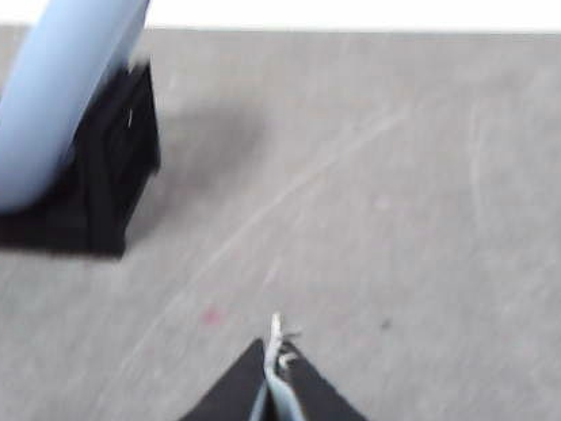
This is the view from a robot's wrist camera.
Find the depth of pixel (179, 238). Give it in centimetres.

37.3 cm

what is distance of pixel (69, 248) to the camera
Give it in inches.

13.9 in

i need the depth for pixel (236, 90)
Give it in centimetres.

57.7 cm

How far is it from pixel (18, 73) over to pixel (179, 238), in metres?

0.144 m

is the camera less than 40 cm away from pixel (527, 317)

yes

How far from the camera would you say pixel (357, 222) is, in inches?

15.4 in

